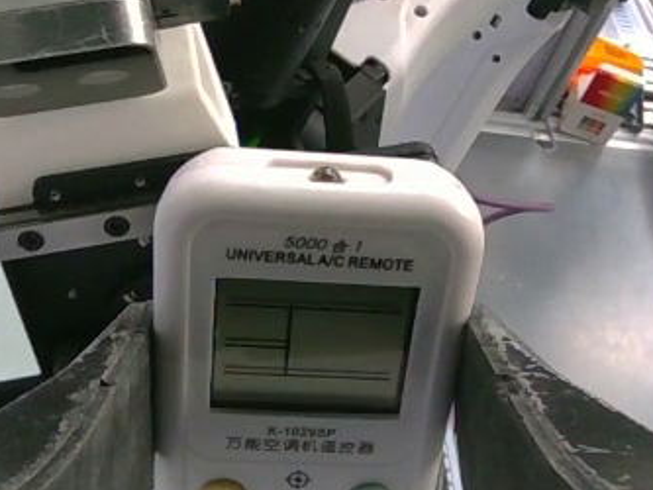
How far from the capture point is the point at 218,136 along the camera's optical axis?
0.203 m

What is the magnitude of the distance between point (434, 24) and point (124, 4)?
9.05 inches

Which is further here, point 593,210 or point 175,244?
point 593,210

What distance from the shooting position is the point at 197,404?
132 mm

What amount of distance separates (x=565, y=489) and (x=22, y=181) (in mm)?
164

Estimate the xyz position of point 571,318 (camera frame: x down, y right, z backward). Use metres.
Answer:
(0.068, 0.228, -0.791)

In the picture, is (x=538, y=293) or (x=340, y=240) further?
(x=538, y=293)

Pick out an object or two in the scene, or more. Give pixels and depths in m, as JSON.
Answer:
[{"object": "white remote control", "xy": [312, 328], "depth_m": 0.129}]

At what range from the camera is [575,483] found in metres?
0.073

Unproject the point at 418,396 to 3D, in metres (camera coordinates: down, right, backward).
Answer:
(0.024, 0.015, -0.135)

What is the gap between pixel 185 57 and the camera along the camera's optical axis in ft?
0.630

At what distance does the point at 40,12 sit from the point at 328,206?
0.076m

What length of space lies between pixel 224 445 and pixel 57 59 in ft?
0.270

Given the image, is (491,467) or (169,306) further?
(169,306)

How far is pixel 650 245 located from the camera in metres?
0.874

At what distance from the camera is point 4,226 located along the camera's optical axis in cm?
20.1

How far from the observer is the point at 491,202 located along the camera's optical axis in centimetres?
82.4

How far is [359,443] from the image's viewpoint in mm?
138
